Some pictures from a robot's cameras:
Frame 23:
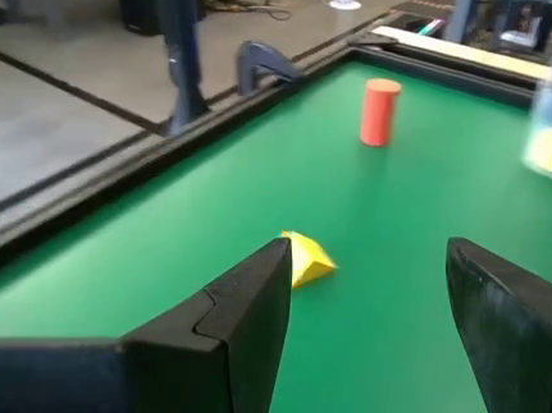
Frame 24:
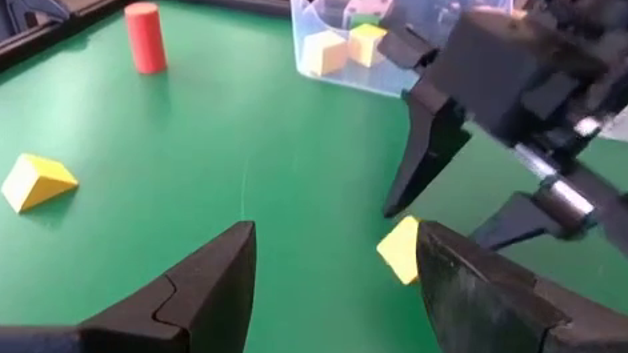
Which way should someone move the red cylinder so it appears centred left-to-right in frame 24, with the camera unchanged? right
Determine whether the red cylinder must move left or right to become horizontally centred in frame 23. left
